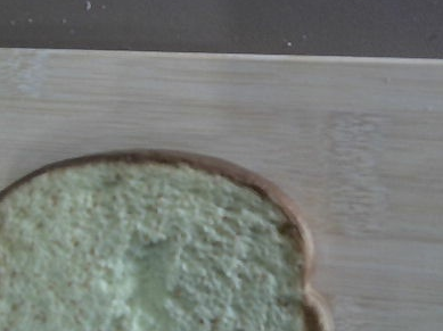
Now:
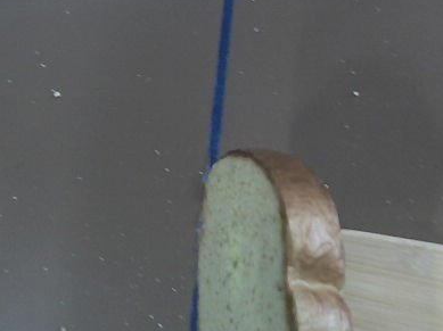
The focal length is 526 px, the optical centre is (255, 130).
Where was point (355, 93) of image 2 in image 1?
out of view
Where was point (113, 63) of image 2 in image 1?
out of view
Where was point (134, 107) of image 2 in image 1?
out of view
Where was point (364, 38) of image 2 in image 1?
out of view
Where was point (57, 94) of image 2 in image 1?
out of view
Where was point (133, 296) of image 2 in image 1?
out of view
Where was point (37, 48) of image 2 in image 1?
out of view
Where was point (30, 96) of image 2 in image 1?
out of view
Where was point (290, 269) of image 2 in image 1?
moved
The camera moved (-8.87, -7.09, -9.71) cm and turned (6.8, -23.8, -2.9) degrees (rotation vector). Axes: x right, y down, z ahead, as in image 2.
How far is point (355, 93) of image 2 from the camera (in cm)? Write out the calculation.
Match in image 1: out of view, so can't triangulate
Depth by eye ≈ 33.8 cm
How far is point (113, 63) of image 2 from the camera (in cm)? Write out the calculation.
Match in image 1: out of view, so can't triangulate
Depth by eye ≈ 45.9 cm
